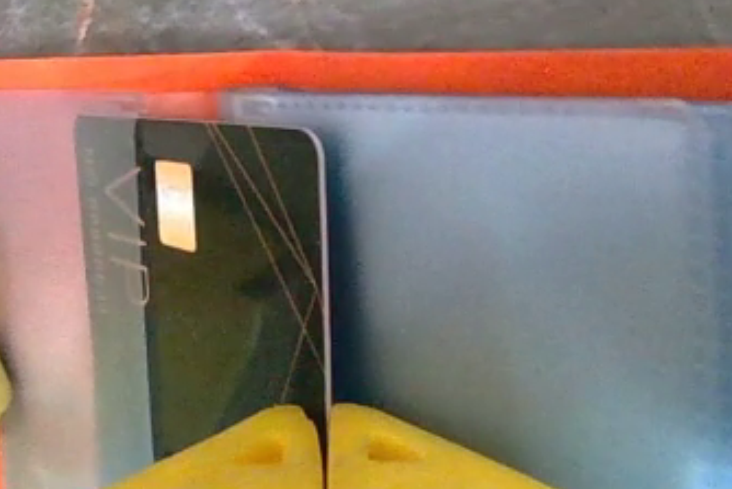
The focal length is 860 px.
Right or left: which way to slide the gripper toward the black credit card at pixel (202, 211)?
left
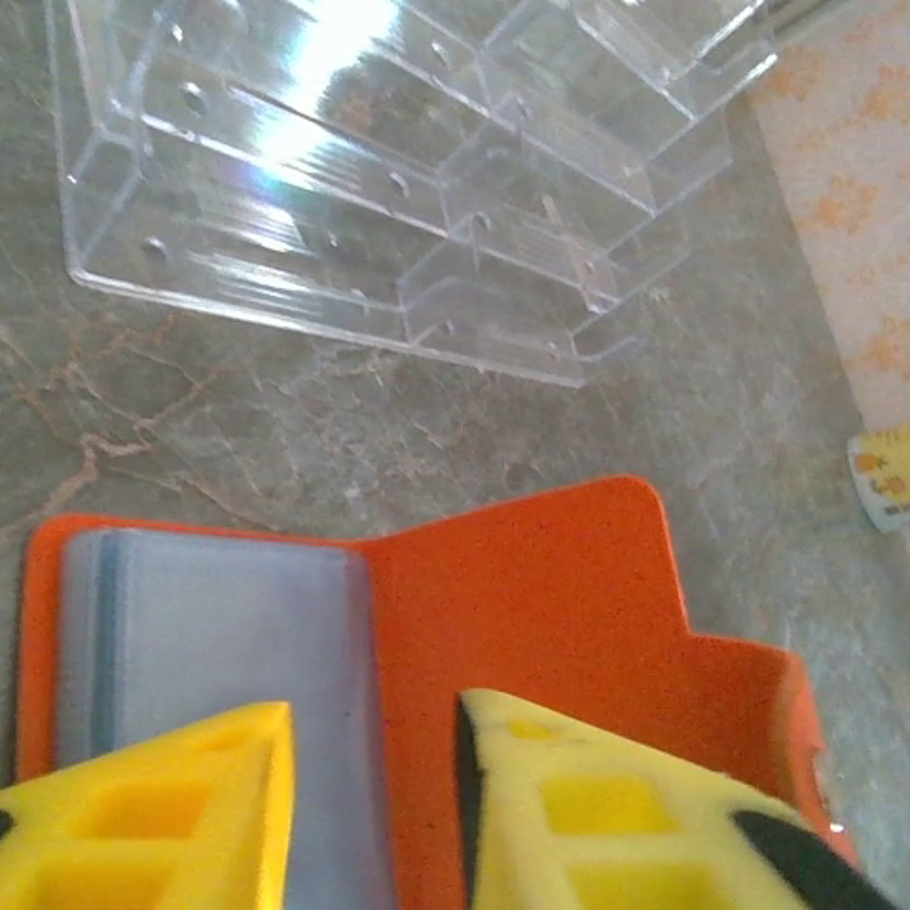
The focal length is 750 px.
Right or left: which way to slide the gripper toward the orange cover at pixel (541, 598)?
right
